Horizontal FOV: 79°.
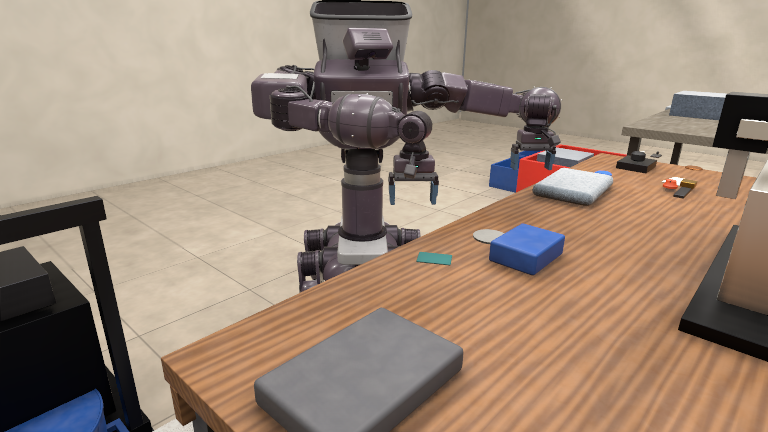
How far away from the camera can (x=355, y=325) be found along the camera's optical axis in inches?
33.86

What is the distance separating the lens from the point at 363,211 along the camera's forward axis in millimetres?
1758

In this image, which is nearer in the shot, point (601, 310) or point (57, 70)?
point (601, 310)

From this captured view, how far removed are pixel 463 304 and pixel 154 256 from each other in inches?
101.25

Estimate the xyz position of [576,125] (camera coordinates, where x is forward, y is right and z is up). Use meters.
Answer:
(6.938, 2.877, 1.352)

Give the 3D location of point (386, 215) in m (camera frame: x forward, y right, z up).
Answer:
(3.738, 0.020, 0.004)

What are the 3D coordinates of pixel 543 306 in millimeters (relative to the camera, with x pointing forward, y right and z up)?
(1023, 351, -199)

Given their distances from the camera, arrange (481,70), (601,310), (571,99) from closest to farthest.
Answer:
(601,310)
(571,99)
(481,70)

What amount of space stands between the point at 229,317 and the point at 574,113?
20.242ft

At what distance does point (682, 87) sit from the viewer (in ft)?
19.444

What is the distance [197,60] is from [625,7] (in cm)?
539.7

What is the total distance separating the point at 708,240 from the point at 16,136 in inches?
182.58

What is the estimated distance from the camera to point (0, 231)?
3.585ft

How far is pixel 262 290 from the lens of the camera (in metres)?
2.607

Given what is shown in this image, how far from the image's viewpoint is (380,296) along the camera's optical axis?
105.4 cm

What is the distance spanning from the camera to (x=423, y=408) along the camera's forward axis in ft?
2.414

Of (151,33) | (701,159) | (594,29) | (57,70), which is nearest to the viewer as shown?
(57,70)

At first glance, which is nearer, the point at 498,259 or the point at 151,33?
the point at 498,259

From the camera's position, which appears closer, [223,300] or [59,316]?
[59,316]

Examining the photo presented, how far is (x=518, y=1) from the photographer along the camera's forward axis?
7.047 m

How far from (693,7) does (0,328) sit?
23.278ft

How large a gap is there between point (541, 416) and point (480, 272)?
47.7 cm

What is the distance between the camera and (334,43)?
1577mm
